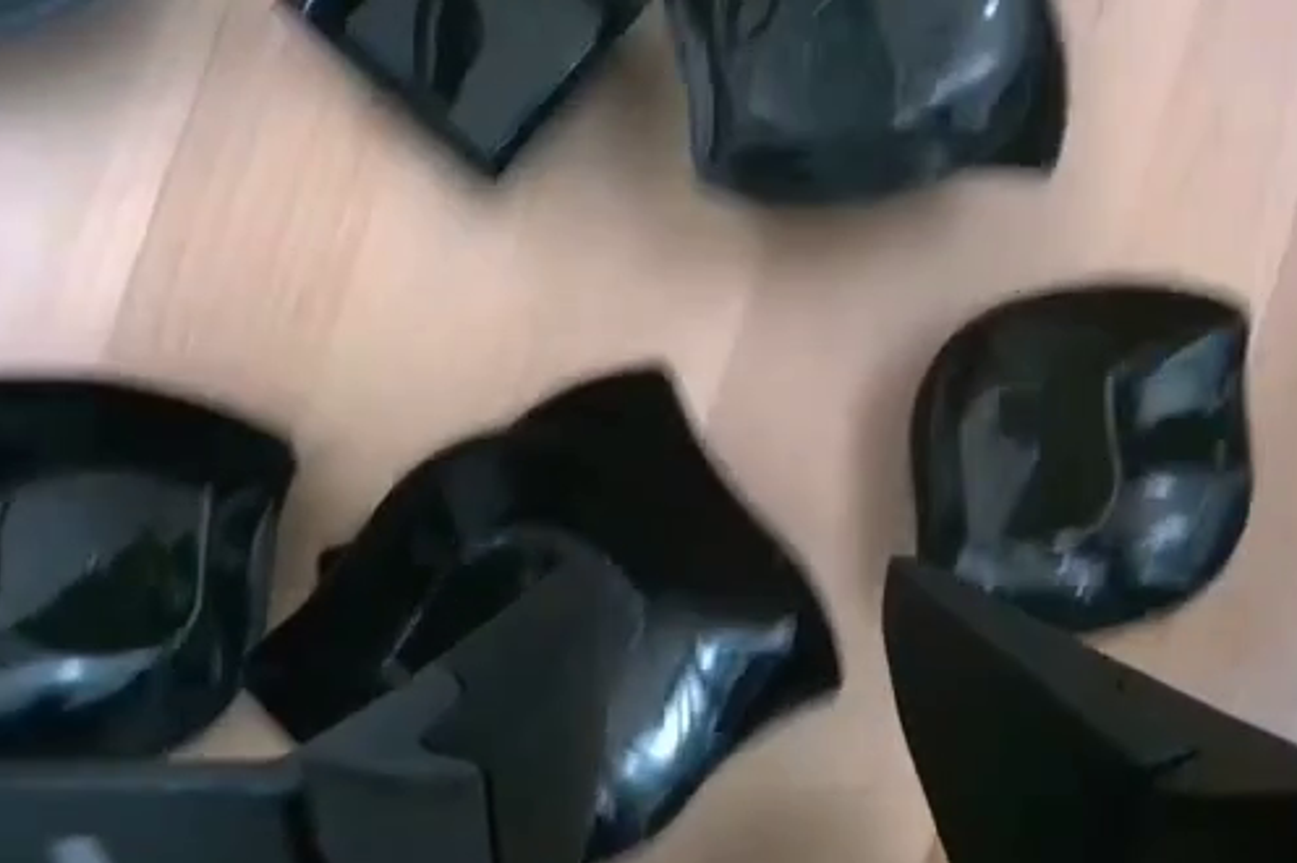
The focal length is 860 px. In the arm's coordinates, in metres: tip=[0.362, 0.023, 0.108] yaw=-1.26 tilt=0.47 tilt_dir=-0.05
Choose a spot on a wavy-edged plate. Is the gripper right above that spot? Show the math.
Wavy-edged plate: at (670, 545)
Where the gripper would land: (649, 586)
Error right in the image ~ 0.005 m
Error up in the image ~ 0.009 m
Image right, in the arm's axes = (cos(yaw), sin(yaw)) = (cos(-1.26), sin(-1.26)) = (0.306, -0.952)
Image up, in the arm's axes = (-sin(yaw), cos(yaw)) = (0.952, 0.306)
Move = error right * image right + error up * image up = 0.005 * (0.306, -0.952) + 0.009 * (0.952, 0.306) = (0.010, -0.002) m
New position = tip + move = (0.362, 0.023) + (0.010, -0.002) = (0.372, 0.021) m
Length of the move = sqrt(0.010**2 + (-0.002)**2) = 0.010 m
Lined up (within 0.02 m)? 0.010 < 0.02, so yes
